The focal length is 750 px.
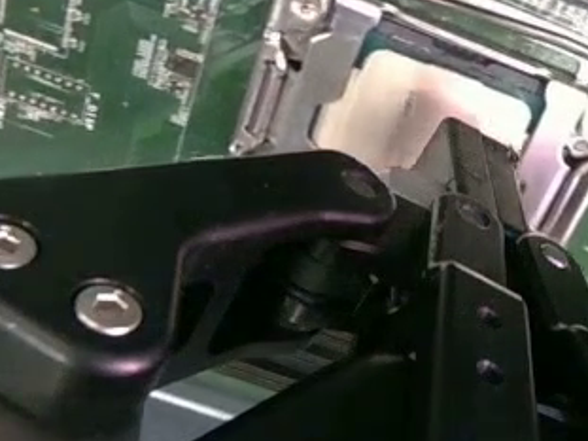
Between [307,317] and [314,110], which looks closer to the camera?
[307,317]

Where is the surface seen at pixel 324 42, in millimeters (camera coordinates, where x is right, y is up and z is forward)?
(7, 39, 164)

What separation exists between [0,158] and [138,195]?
0.12 metres

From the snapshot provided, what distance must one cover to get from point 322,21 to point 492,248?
0.07m

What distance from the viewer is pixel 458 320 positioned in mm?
89

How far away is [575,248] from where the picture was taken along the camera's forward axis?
18.2cm

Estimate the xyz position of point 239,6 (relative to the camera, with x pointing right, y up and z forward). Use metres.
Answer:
(-0.012, 0.048, 0.171)

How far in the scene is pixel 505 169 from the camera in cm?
14.7

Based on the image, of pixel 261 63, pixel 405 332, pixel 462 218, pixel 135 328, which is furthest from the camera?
pixel 261 63

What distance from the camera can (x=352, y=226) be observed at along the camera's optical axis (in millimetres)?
106

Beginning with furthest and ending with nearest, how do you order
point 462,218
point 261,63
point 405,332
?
point 261,63
point 462,218
point 405,332

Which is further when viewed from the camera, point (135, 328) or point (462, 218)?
point (462, 218)

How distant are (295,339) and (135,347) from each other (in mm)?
42

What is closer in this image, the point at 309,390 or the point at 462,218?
the point at 309,390

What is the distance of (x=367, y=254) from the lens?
0.11 m

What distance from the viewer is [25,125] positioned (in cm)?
19.6

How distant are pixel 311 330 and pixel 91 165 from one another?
0.345 feet

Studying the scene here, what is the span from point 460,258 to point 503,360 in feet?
0.08

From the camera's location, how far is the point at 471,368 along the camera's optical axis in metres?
0.08

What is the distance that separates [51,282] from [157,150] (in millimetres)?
119

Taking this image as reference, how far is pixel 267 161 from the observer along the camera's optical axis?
108mm

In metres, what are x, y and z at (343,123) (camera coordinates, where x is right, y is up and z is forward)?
(0.011, 0.022, 0.171)

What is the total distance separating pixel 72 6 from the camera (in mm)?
179
